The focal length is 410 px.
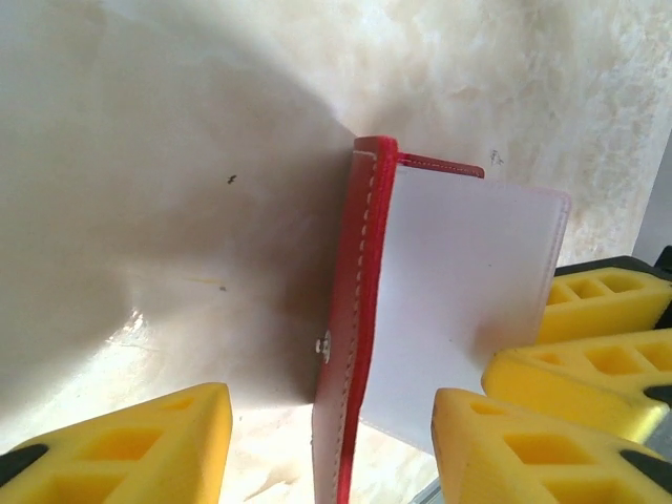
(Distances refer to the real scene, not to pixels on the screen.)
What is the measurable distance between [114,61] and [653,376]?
0.146m

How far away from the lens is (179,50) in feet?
0.317

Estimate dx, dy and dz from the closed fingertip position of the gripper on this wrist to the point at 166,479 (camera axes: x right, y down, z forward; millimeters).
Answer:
(-25, -1, -34)

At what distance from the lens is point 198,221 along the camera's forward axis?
11.2 cm

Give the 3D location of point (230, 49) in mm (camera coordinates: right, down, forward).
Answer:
(-25, -53, 105)

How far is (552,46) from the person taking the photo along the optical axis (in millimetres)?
225

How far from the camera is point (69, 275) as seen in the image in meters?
0.094

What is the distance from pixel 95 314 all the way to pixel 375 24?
4.76 inches

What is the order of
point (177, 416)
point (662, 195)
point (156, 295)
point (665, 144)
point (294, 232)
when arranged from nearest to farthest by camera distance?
1. point (177, 416)
2. point (156, 295)
3. point (294, 232)
4. point (665, 144)
5. point (662, 195)

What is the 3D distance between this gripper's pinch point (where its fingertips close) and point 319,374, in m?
0.064

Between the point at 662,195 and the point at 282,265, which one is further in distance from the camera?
the point at 662,195

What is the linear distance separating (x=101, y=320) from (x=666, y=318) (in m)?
0.165

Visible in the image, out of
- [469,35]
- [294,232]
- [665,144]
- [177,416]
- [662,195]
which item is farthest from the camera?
[662,195]

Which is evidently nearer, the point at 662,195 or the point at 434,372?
the point at 434,372

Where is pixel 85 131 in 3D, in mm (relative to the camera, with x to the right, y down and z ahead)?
(-53, -27, 88)

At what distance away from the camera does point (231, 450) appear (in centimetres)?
14.3

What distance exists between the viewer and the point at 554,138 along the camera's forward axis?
0.857 feet

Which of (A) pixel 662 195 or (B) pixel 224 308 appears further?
(A) pixel 662 195

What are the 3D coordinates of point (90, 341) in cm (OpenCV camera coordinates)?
(-5.9, 2.1, 10.1)

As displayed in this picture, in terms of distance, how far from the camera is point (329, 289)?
15.5cm

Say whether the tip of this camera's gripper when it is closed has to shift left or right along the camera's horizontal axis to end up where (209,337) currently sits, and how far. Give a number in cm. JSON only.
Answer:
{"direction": "left", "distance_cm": 3.7}

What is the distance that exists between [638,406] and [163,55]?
0.136m

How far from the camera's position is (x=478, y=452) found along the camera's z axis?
67mm

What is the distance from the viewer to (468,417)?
0.075 meters

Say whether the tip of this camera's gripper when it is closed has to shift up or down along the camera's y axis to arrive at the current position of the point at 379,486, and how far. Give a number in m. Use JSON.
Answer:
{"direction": "down", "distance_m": 0.094}

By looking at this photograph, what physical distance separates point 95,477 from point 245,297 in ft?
0.243

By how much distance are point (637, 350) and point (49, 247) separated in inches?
5.83
